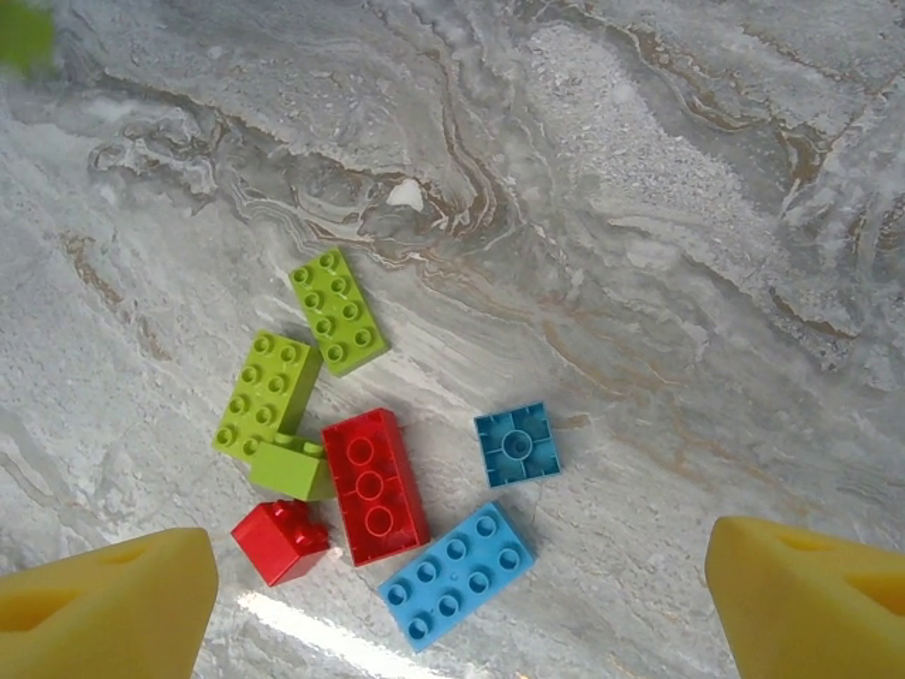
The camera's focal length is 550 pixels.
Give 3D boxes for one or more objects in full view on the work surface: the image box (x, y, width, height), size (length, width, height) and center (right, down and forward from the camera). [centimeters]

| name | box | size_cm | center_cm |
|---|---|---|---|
| red toy brick | [232, 501, 97, 85] | [3.4, 2.8, 3.1] | [-7.5, 9.3, 25.7] |
| light blue toy brick | [475, 403, 86, 84] | [3.2, 3.1, 2.2] | [3.0, 4.8, 24.9] |
| red toy brick | [322, 409, 108, 157] | [6.4, 3.6, 2.3] | [-3.4, 6.7, 25.8] |

